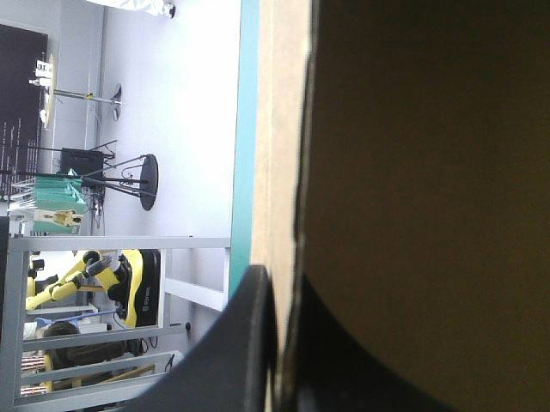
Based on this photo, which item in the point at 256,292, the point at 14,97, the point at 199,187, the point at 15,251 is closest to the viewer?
the point at 256,292

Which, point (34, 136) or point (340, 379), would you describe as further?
point (34, 136)

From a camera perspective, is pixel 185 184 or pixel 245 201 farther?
pixel 185 184

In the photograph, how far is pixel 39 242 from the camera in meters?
1.59

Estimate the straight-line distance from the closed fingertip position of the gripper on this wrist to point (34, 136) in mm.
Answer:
5603

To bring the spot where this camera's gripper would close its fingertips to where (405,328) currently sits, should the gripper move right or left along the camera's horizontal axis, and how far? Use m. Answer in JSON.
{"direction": "right", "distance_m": 0.041}

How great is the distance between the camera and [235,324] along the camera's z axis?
8.5cm

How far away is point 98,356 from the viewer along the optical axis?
3257mm

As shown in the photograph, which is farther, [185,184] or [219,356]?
[185,184]

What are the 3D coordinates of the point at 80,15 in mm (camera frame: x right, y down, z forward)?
(-2412, -2138, 5421)

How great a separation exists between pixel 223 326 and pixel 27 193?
378.1 cm

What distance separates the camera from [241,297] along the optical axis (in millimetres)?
96

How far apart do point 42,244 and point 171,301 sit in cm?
181.1

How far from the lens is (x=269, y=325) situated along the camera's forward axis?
0.311 ft

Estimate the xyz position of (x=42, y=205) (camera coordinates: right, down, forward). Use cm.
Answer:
(-181.8, 16.6, 340.7)

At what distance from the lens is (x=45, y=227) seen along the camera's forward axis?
3.42 metres

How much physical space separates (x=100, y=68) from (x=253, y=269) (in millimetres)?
6042

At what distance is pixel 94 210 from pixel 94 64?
6.212ft

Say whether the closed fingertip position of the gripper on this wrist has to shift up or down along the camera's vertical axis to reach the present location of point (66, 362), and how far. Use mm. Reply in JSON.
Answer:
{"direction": "down", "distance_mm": 1272}

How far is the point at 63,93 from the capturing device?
5213 millimetres

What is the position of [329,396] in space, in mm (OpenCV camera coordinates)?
(8, 30, 61)

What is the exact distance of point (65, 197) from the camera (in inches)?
137.67

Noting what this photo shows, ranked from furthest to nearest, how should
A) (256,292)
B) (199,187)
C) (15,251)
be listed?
1. (199,187)
2. (15,251)
3. (256,292)

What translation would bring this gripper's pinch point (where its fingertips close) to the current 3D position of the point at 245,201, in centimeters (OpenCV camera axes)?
(-2.9, -1.4, 31.9)

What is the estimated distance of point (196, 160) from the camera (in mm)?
3126

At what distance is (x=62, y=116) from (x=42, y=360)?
3.14 meters
